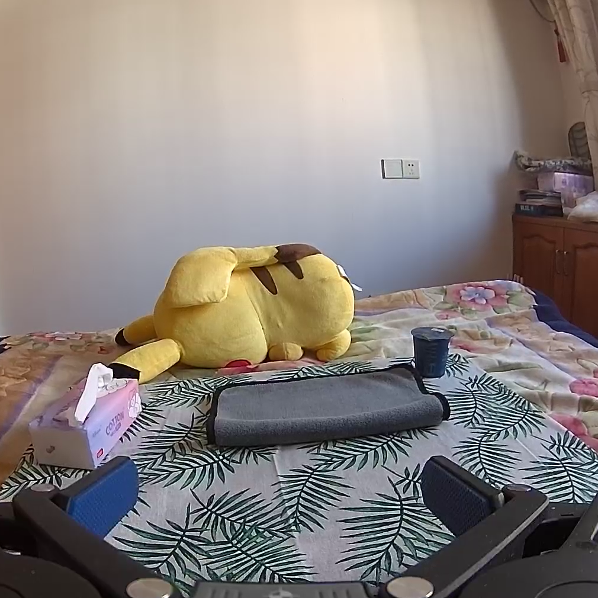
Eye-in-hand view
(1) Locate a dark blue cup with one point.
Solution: (x=430, y=352)
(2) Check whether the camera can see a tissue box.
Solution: Yes
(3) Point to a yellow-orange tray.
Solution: No yellow-orange tray in view
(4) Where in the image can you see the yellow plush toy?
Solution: (x=255, y=315)
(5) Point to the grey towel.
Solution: (x=325, y=407)
